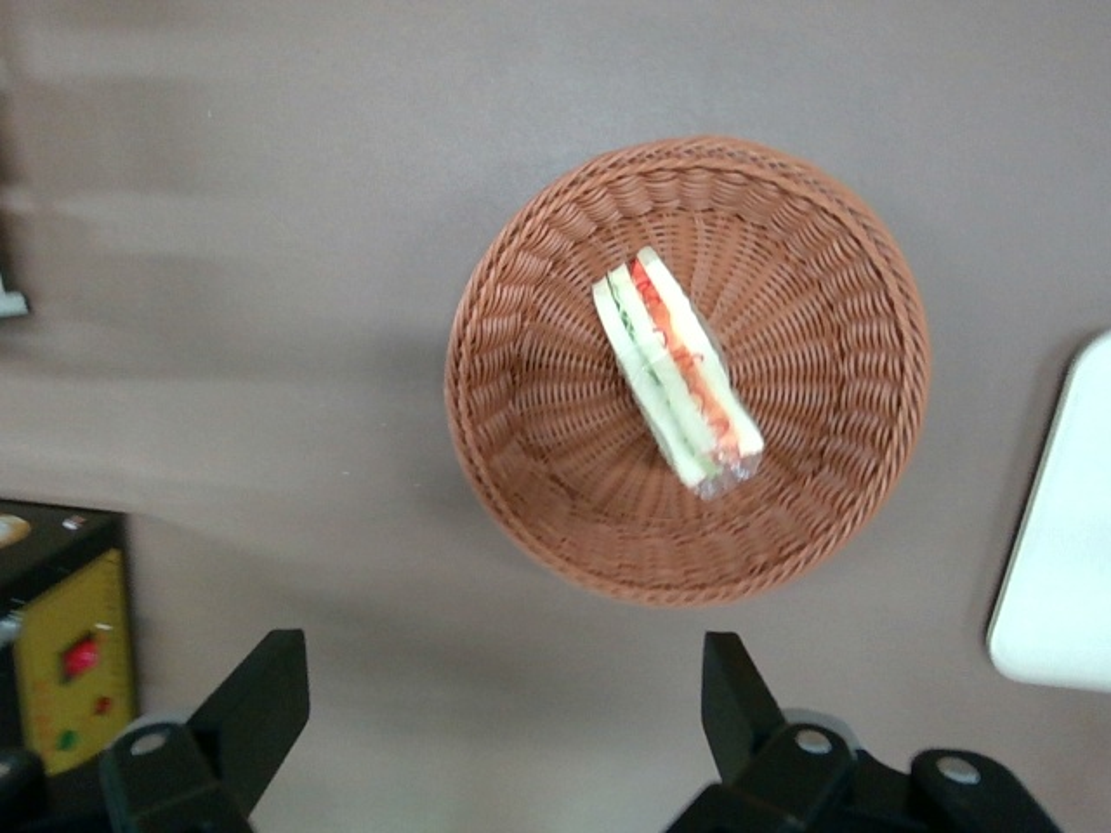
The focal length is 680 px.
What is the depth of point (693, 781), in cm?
55.6
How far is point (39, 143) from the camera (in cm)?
44.1
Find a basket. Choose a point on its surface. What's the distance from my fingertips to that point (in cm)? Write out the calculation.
Where the fingertips would meet: at (510, 641), depth ≈ 16.3 cm
Basket: at (801, 282), depth ≈ 43.2 cm
Forward = object depth − fingertip depth = 43.2 − 16.3 = 26.9 cm
Right of the fingertips ≈ 16.7 cm
Down from the fingertips ≈ -14.5 cm
Distance = √(forward² + right² + down²) = √(26.9² + 16.7² + (-14.5)²) = 34.8 cm
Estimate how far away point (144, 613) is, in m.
0.53
